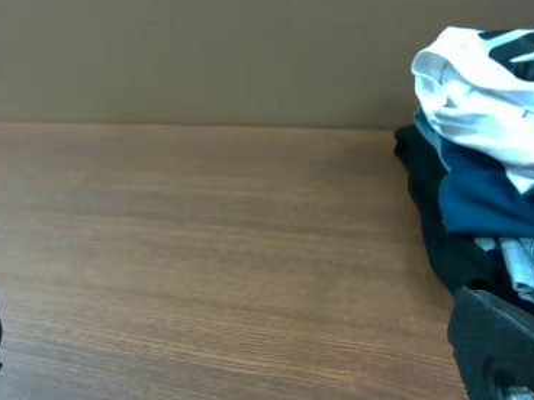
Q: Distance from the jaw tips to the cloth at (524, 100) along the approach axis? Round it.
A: 0.25 m
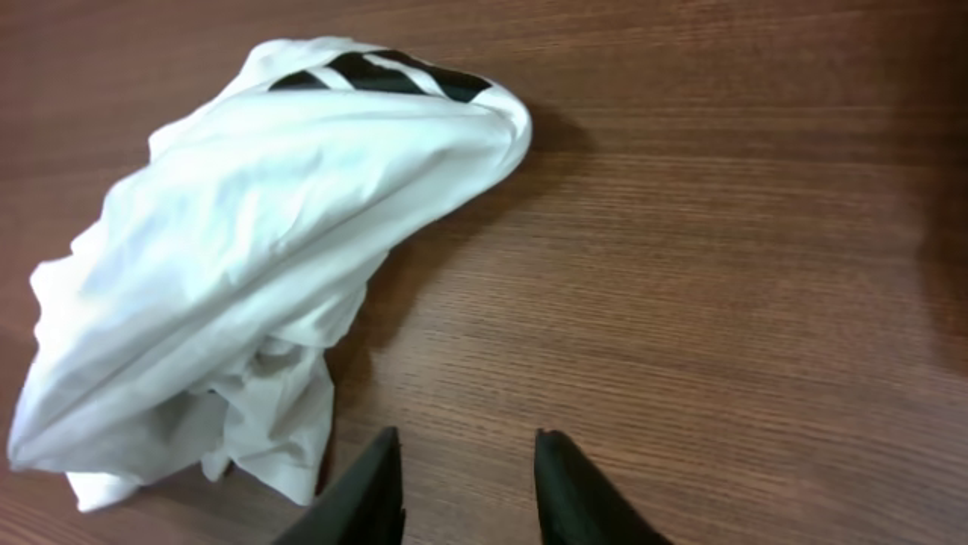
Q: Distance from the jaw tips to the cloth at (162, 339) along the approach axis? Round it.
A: 0.13 m
